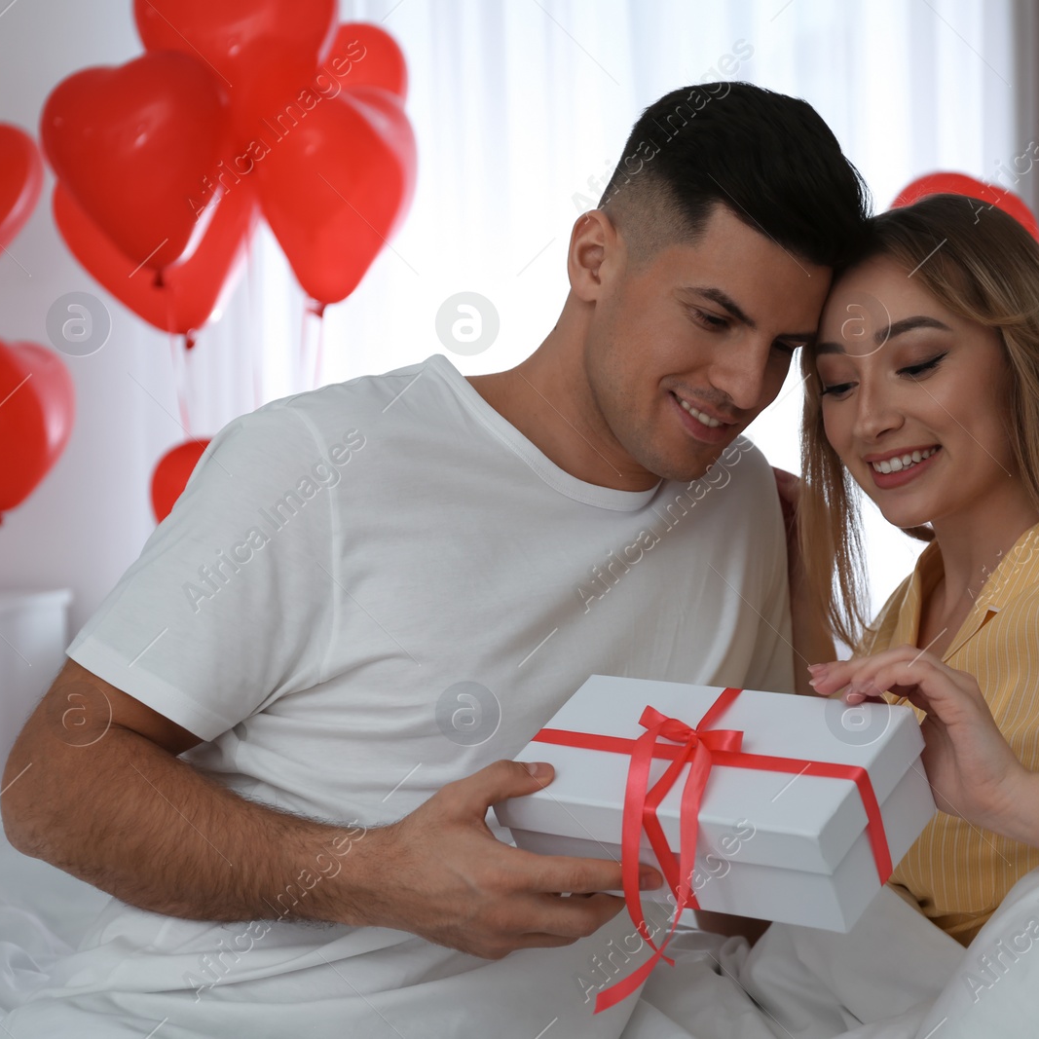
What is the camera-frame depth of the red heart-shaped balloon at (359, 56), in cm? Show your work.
Edges: (321, 65), (406, 65)
Actual size across the view ~ 20.1 cm
Apparent size = 406 - 321 = 85 px
Focal length ~ 1180 px
Distance from the camera = focal length * actual size / apparent size = 1180 * 20.1 / 85 = 279.0 cm
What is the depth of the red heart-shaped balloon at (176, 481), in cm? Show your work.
Edges: (203, 437), (157, 522)
Actual size across the view ~ 20.5 cm
Apparent size = sqrt((203 - 157)**2 + (522 - 437)**2) = 97 px
Distance from the camera = focal length * actual size / apparent size = 1180 * 20.5 / 97 = 249.4 cm
